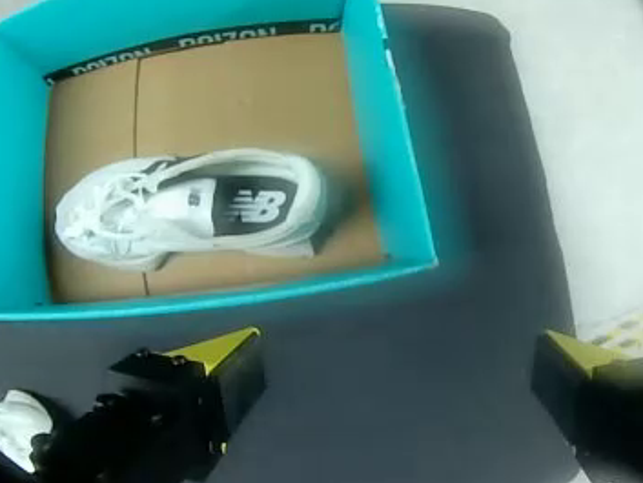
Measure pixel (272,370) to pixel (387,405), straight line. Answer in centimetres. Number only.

12.6

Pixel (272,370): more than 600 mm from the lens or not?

No.

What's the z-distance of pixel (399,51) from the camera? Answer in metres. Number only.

0.405

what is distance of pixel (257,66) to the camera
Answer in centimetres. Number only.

39.6

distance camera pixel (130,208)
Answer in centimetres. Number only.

29.1

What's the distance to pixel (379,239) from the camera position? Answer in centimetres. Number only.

38.5

